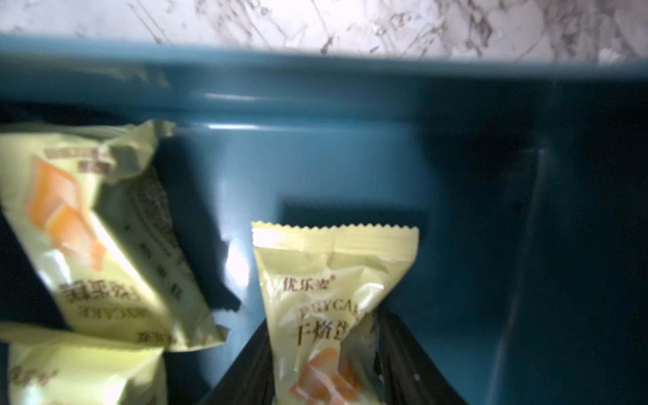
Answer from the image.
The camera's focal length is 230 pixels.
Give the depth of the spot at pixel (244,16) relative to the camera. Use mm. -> 77mm
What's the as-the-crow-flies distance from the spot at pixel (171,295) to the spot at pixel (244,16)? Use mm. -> 89mm
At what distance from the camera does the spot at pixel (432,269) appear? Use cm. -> 9.8cm
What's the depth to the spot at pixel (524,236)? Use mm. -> 99mm
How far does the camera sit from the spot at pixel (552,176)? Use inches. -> 3.5in
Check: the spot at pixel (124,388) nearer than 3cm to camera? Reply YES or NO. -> NO
